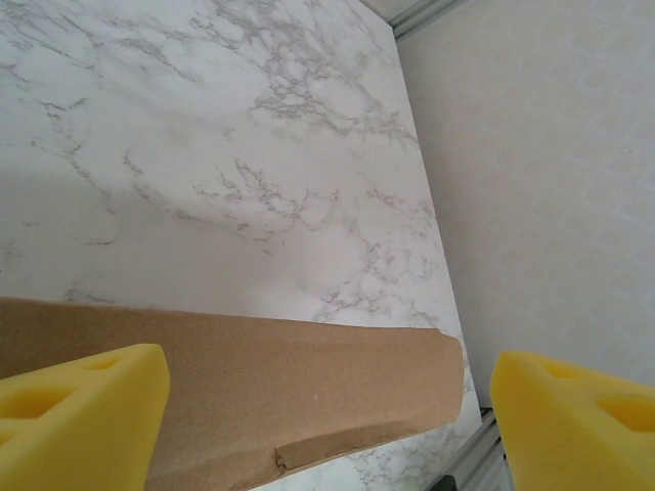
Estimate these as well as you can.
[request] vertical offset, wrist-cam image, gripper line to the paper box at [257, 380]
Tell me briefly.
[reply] Roughly 2.8 centimeters down.
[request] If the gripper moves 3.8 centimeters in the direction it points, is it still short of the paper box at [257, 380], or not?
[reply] No.
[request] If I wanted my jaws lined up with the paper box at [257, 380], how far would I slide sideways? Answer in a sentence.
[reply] It's 2.3 centimeters left.
